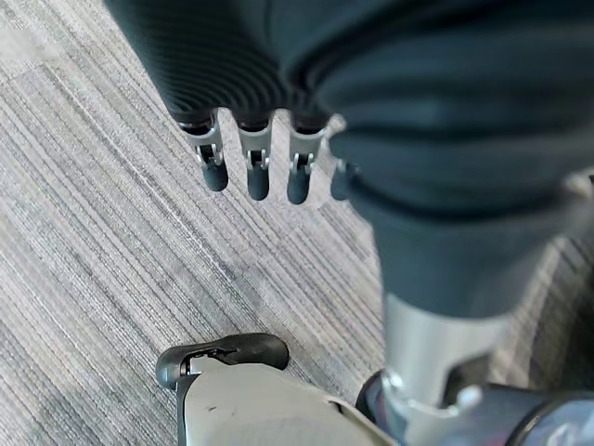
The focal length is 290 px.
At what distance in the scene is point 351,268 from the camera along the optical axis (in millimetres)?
449

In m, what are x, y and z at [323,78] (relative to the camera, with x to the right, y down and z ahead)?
(0.004, -0.031, 0.056)

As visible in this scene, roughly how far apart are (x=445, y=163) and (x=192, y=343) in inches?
16.17

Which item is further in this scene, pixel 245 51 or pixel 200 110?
pixel 200 110

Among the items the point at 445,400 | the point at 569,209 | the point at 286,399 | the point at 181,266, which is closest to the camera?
the point at 569,209

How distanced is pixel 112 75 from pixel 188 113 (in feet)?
1.420

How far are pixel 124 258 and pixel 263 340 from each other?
0.704ft

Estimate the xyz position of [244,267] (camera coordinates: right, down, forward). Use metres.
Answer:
(-0.085, 0.040, 0.418)

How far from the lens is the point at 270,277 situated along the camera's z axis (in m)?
0.423

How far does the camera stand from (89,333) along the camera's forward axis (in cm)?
36.7

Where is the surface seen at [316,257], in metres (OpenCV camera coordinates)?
(0.021, 0.028, 0.441)

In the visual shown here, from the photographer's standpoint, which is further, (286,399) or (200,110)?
(286,399)

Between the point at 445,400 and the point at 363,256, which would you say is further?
the point at 363,256

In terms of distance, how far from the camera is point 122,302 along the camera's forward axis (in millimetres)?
380

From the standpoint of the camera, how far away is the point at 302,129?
13.7 centimetres

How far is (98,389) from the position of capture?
1.176 ft

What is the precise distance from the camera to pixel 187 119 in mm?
114

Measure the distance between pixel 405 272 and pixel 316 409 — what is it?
9.2 cm

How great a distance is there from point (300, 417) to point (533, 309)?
1.832 feet

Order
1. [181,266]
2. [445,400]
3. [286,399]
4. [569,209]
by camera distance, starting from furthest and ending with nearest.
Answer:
[181,266], [286,399], [445,400], [569,209]

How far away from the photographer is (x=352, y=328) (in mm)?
434

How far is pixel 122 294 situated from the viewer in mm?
382

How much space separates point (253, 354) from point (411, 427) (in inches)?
11.18
